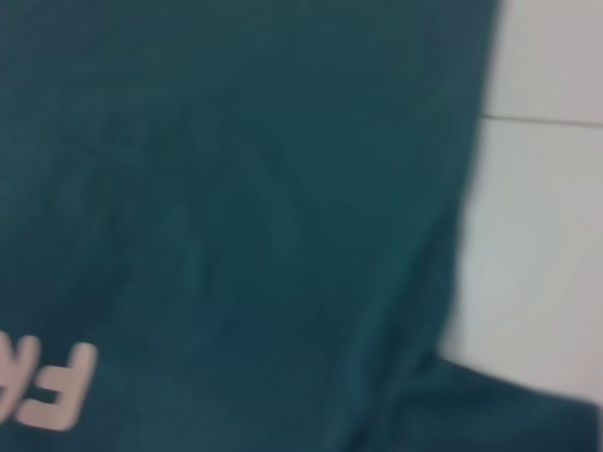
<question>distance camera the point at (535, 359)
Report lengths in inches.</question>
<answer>10.9 inches</answer>
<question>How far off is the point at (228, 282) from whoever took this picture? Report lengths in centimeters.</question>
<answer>32.8 centimeters</answer>
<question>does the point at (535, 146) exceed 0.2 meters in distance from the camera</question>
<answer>yes</answer>
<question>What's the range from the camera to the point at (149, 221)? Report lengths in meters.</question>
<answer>0.363 meters</answer>
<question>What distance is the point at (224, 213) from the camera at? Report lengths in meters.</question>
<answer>0.356 meters</answer>
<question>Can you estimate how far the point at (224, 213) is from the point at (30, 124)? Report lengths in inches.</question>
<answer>7.4 inches</answer>
